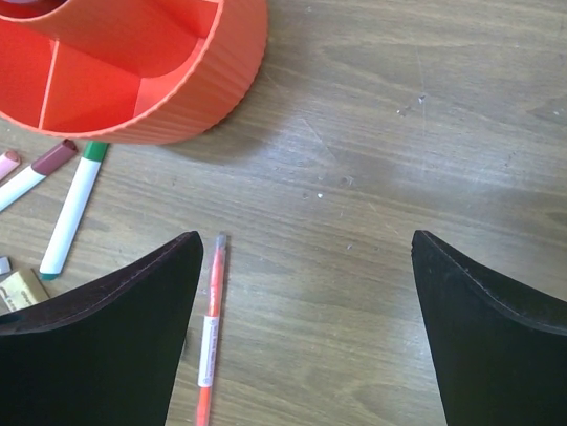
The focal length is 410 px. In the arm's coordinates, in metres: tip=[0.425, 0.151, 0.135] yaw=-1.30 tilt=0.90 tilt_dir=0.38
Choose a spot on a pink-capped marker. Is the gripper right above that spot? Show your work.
Pink-capped marker: pixel (7, 161)
Going straight down, the gripper lands at: (338, 220)
Gap right in the image: about -0.235 m
Gap up in the image: about 0.043 m
Image right, in the arm's axes = (cos(yaw), sin(yaw)) = (cos(-1.30), sin(-1.30)) = (0.267, -0.964)
Image up, in the arm's axes = (-sin(yaw), cos(yaw)) = (0.964, 0.267)
Move = gap right * image right + gap up * image up = -0.235 * (0.267, -0.964) + 0.043 * (0.964, 0.267) = (-0.021, 0.238) m
Target = tip + move = (0.425, 0.151) + (-0.021, 0.238) = (0.404, 0.389) m
Distance to move = sqrt((-0.021)^2 + 0.238^2) = 0.239 m
Lined up (within 0.02 m)? 0.239 >= 0.02, so no
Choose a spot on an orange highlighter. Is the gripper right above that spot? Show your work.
Orange highlighter: pixel (210, 332)
Going straight down, the gripper lands at: (338, 220)
Gap right in the image: about -0.086 m
Gap up in the image: about -0.074 m
Image right, in the arm's axes = (cos(yaw), sin(yaw)) = (cos(-1.30), sin(-1.30)) = (0.267, -0.964)
Image up, in the arm's axes = (-sin(yaw), cos(yaw)) = (0.964, 0.267)
Move = gap right * image right + gap up * image up = -0.086 * (0.267, -0.964) + (-0.074) * (0.964, 0.267) = (-0.094, 0.063) m
Target = tip + move = (0.425, 0.151) + (-0.094, 0.063) = (0.331, 0.214) m
Distance to move = sqrt((-0.094)^2 + 0.063^2) = 0.113 m
Lined up (within 0.02 m)? 0.113 >= 0.02, so no
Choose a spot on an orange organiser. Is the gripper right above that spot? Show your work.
Orange organiser: pixel (152, 50)
Going straight down, the gripper lands at: (338, 220)
Gap right in the image: about -0.094 m
Gap up in the image: about 0.096 m
Image right, in the arm's axes = (cos(yaw), sin(yaw)) = (cos(-1.30), sin(-1.30)) = (0.267, -0.964)
Image up, in the arm's axes = (-sin(yaw), cos(yaw)) = (0.964, 0.267)
Move = gap right * image right + gap up * image up = -0.094 * (0.267, -0.964) + 0.096 * (0.964, 0.267) = (0.067, 0.116) m
Target = tip + move = (0.425, 0.151) + (0.067, 0.116) = (0.492, 0.267) m
Distance to move = sqrt(0.067^2 + 0.116^2) = 0.134 m
Lined up (within 0.02 m)? 0.134 >= 0.02, so no
